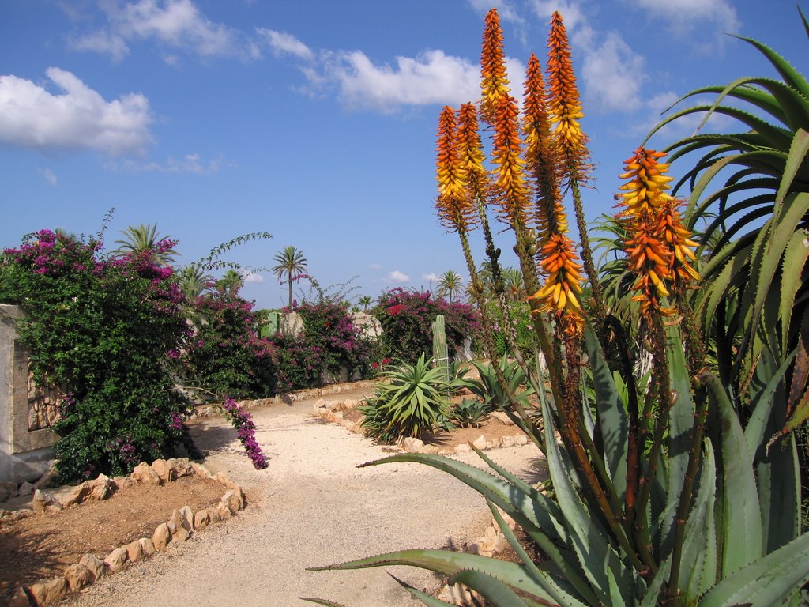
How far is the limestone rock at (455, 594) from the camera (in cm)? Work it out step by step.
Edge pixels: (440, 591), (473, 605)
Real size ~ 23.5 cm
Apparent size = sqrt((473 - 440)**2 + (605 - 591)**2) = 36 px
Focal length ~ 560 px
Depth = focal length * real size / apparent size = 560 * 23.5 / 36 = 365.6 cm
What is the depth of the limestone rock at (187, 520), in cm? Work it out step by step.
Edge pixels: (185, 505), (191, 531)
Real size ~ 25.2 cm
Apparent size = sqrt((191 - 185)**2 + (531 - 505)**2) = 27 px
Depth = focal length * real size / apparent size = 560 * 25.2 / 27 = 522.7 cm
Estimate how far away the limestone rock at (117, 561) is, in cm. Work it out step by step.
Edge pixels: (105, 564), (127, 550)
Real size ~ 20.6 cm
Apparent size = sqrt((127 - 105)**2 + (564 - 550)**2) = 26 px
Depth = focal length * real size / apparent size = 560 * 20.6 / 26 = 443.7 cm
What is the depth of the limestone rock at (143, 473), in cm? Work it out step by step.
Edge pixels: (130, 477), (159, 477)
Real size ~ 33.4 cm
Apparent size = 159 - 130 = 29 px
Depth = focal length * real size / apparent size = 560 * 33.4 / 29 = 645.0 cm
